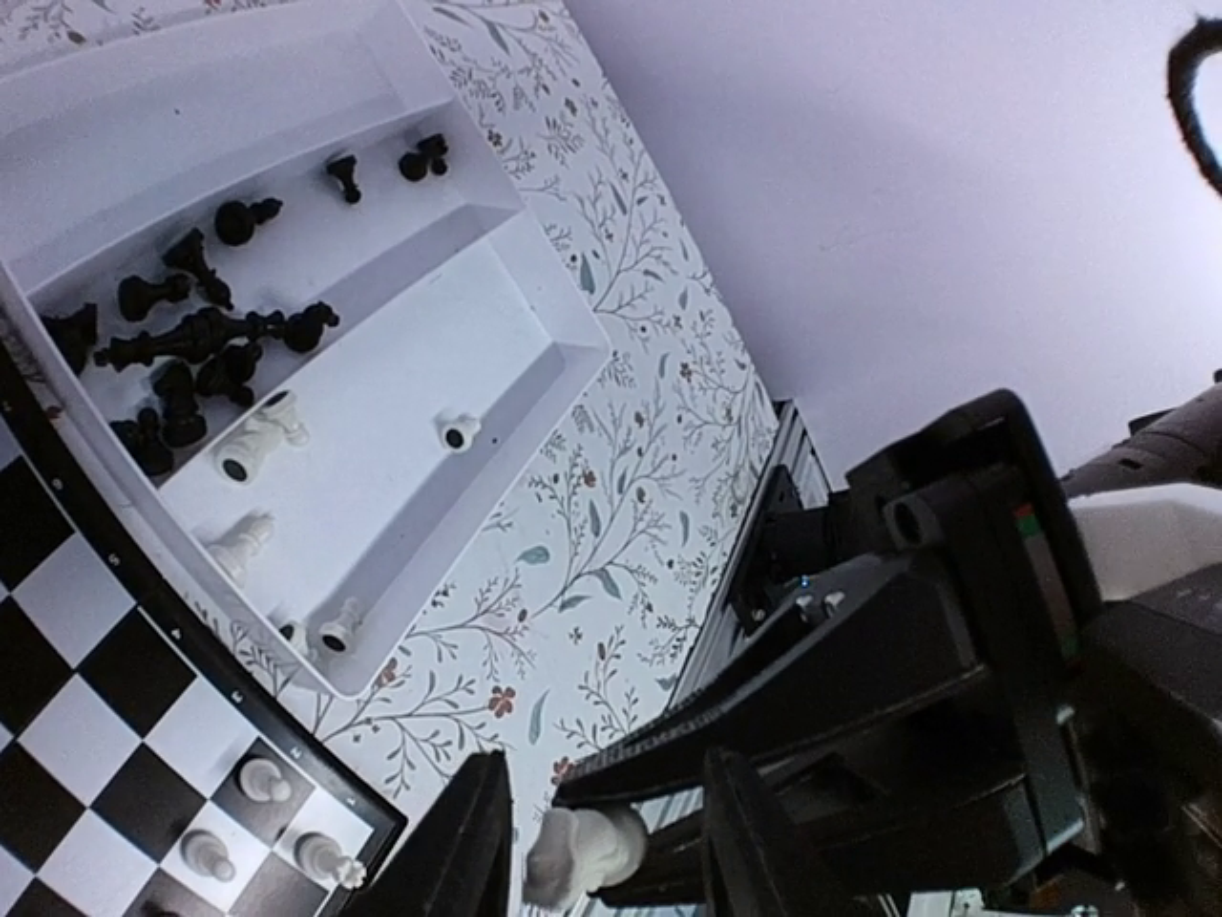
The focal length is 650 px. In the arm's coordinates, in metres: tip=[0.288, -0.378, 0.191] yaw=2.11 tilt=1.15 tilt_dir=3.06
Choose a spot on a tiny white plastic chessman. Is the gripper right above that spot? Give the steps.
Tiny white plastic chessman: at (260, 778)
Where the gripper would land: (225, 708)
Offset right in the picture: about 0.013 m
Offset up in the picture: about -0.024 m
Picture right, in the arm's axes = (cos(yaw), sin(yaw)) = (cos(2.11), sin(2.11)) = (-0.513, 0.858)
Picture up, in the arm's axes = (-sin(yaw), cos(yaw)) = (-0.858, -0.513)
Move = offset right * picture right + offset up * picture up = 0.013 * (-0.513, 0.858) + (-0.024) * (-0.858, -0.513) = (0.014, 0.023) m
New position = tip + move = (0.288, -0.378) + (0.014, 0.023) = (0.302, -0.355) m
Distance to move = sqrt(0.014^2 + 0.023^2) = 0.027 m
Lined up (within 0.02 m)? 0.027 >= 0.02, so no
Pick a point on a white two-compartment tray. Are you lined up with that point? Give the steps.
White two-compartment tray: at (128, 138)
Where the gripper would land: (225, 708)
Offset right in the picture: about -0.100 m
Offset up in the picture: about 0.210 m
Picture right, in the arm's axes = (cos(yaw), sin(yaw)) = (cos(2.11), sin(2.11)) = (-0.513, 0.858)
Picture up, in the arm's axes = (-sin(yaw), cos(yaw)) = (-0.858, -0.513)
Move = offset right * picture right + offset up * picture up = -0.100 * (-0.513, 0.858) + 0.210 * (-0.858, -0.513) = (-0.129, -0.194) m
New position = tip + move = (0.288, -0.378) + (-0.129, -0.194) = (0.159, -0.572) m
Distance to move = sqrt((-0.129)^2 + (-0.194)^2) = 0.233 m
Lined up (within 0.02 m)? 0.233 >= 0.02, so no
